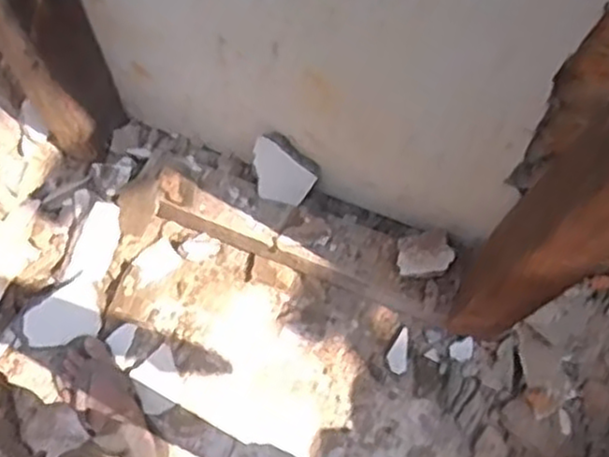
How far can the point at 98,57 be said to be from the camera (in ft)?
3.68

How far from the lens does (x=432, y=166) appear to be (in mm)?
1086

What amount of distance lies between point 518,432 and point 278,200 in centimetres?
54.9

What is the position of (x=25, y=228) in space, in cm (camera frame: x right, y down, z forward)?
(-48.5, 0.1, 126.6)

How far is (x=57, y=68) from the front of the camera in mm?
1042

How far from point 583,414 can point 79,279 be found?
856 mm

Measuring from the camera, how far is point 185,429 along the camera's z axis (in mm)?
1230

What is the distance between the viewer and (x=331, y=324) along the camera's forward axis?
4.266 ft

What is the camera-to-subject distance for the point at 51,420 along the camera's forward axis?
4.050ft

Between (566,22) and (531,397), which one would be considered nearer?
(566,22)

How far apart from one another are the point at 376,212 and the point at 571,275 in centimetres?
47.8

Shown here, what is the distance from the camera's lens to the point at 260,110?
1.11 meters

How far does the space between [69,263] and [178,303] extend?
7.88 inches

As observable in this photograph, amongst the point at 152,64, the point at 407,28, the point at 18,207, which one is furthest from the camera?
the point at 18,207

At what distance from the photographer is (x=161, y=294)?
1298 mm

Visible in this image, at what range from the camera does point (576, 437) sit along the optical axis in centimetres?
120.1

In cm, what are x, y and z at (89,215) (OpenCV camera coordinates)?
(-36.8, -2.2, 125.1)

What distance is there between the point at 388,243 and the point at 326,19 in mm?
497

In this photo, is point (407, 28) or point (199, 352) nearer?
point (407, 28)

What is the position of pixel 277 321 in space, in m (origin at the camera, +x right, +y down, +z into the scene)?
(-0.048, 0.164, 1.306)

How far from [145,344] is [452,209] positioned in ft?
1.85

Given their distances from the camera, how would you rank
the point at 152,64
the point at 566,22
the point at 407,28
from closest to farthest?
the point at 566,22 → the point at 407,28 → the point at 152,64

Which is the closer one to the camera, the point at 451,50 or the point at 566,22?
the point at 566,22
